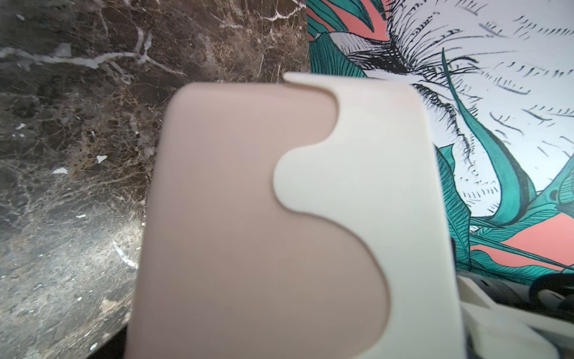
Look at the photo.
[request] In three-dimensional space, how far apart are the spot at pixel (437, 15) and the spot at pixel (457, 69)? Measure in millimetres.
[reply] 109
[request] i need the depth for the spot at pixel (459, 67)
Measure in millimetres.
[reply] 413
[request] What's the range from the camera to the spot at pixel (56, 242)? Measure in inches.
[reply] 6.7
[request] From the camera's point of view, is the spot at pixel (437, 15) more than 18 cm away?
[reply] yes
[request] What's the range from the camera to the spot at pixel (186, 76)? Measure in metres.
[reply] 0.245
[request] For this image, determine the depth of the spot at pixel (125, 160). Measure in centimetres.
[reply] 20.3
